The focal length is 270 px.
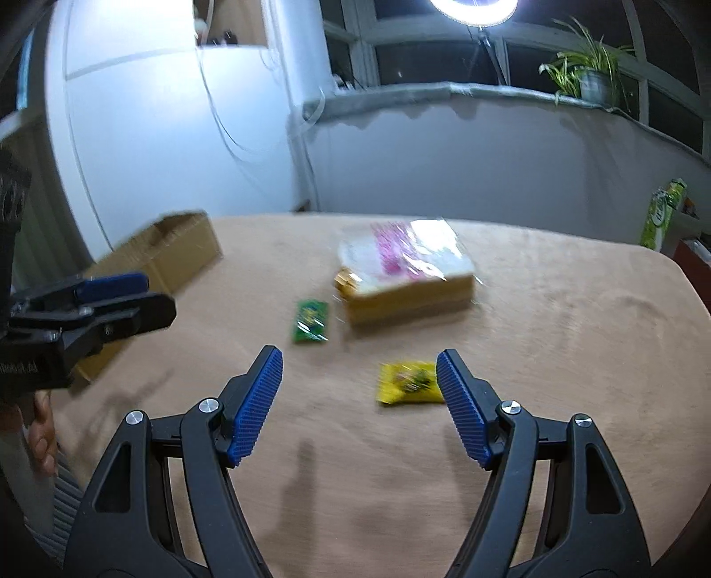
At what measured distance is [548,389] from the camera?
0.13 metres

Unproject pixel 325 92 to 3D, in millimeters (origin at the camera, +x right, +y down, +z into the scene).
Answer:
(-114, -690, 830)

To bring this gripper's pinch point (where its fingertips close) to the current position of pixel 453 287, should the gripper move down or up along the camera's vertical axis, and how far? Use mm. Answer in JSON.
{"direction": "up", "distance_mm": 32}

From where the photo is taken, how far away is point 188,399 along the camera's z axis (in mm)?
161

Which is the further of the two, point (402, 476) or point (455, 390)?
point (402, 476)

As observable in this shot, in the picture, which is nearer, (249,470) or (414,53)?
(249,470)

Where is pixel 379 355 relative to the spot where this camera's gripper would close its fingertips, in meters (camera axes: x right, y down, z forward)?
(0.015, 0.015, 0.054)

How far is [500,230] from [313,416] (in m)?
0.28

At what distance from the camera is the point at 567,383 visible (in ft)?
0.43

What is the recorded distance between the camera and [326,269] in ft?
0.91

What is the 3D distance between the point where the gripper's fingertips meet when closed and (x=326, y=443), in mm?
57

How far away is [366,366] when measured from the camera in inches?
6.96

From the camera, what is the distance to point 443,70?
3.447ft

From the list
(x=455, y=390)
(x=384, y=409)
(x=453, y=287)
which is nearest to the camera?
(x=455, y=390)

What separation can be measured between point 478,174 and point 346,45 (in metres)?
1.08

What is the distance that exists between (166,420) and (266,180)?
0.72m

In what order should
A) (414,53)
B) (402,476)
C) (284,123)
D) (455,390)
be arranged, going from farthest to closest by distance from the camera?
1. (414,53)
2. (284,123)
3. (402,476)
4. (455,390)

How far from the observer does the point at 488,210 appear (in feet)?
2.22

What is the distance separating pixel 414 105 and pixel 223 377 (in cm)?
71.2

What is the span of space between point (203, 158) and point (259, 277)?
1.284ft

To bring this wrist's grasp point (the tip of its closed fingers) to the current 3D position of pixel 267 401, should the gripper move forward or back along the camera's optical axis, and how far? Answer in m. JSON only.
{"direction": "back", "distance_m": 0.036}

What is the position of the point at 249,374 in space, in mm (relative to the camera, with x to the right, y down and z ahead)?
(-39, 34, 91)

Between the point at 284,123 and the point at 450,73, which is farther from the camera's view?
the point at 450,73

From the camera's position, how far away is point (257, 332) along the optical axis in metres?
0.21

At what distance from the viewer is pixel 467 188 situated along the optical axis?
0.67 m

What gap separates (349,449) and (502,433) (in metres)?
0.09

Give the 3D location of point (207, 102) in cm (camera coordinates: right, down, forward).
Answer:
(-32.6, -39.1, 43.8)
